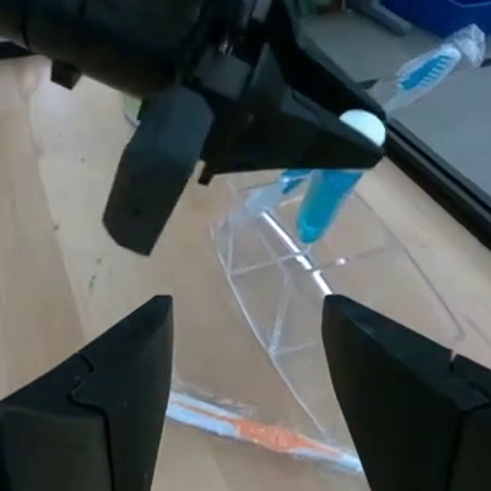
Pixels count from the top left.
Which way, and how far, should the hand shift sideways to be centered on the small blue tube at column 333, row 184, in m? 0.056 right
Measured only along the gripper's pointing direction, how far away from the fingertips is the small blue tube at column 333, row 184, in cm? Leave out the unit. 13.5
